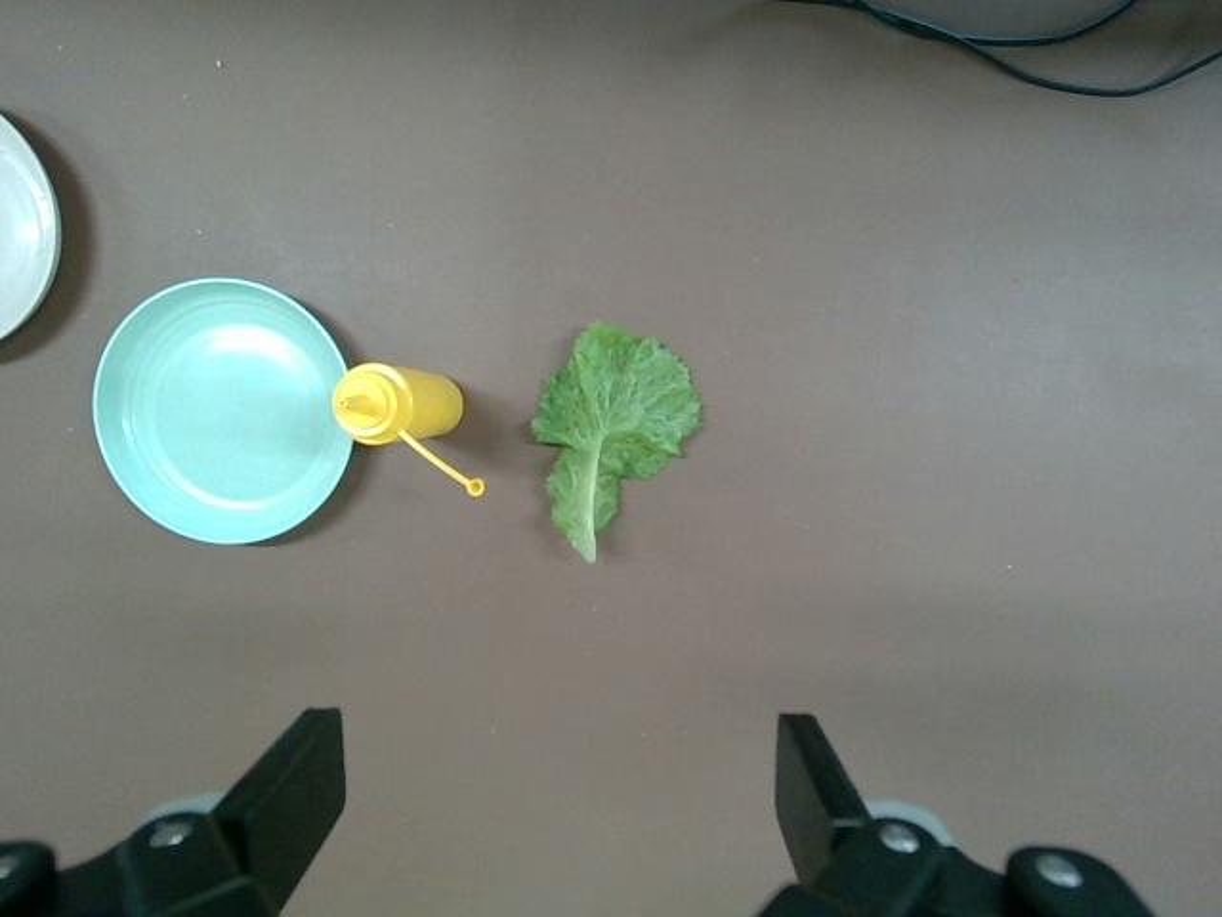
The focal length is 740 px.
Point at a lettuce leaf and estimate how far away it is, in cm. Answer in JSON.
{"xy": [621, 405], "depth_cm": 55.1}
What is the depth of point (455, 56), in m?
0.552
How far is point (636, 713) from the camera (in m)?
0.590
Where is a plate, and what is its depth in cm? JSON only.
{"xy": [222, 440], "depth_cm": 56.9}
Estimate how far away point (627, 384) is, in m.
0.553
